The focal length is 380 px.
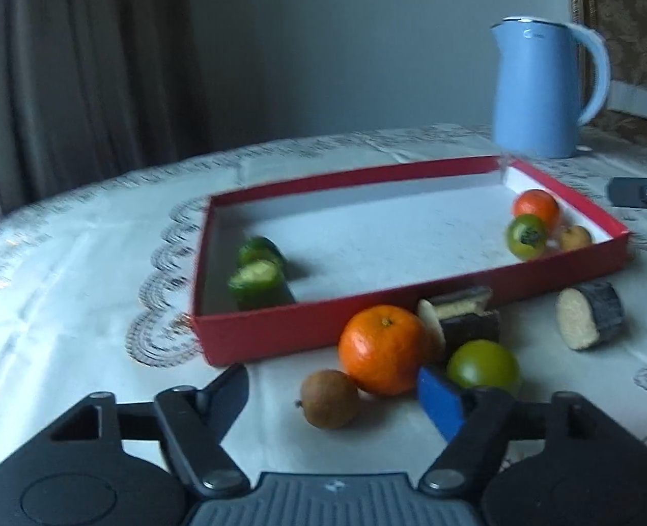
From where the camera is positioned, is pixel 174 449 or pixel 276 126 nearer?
pixel 174 449

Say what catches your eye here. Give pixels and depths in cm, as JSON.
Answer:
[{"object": "desk", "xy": [65, 286], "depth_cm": 28.3}, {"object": "green fruit", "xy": [527, 237], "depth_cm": 24.0}, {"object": "brown fruit", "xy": [330, 398], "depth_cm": 14.7}, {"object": "red tray", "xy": [305, 325], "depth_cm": 18.6}]

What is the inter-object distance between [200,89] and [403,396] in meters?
1.303

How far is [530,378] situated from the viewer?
0.164 meters

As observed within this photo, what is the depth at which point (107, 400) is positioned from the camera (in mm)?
85

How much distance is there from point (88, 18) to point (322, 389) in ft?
3.282

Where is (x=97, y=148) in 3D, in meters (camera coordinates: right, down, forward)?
(-0.548, -0.282, 0.778)

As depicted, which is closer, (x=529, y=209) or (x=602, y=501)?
(x=602, y=501)

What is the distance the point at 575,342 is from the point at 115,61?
3.497 feet

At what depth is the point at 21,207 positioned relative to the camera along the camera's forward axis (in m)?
0.583

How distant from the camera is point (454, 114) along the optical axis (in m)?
1.110

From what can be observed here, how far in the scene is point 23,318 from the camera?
0.245m

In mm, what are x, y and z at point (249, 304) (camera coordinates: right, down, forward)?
(-40, 22, 204)

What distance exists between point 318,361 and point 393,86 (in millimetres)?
1123

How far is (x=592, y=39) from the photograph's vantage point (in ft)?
1.318

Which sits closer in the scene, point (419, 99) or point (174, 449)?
point (174, 449)

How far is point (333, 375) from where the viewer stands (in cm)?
15.5

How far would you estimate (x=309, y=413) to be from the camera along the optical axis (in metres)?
0.148
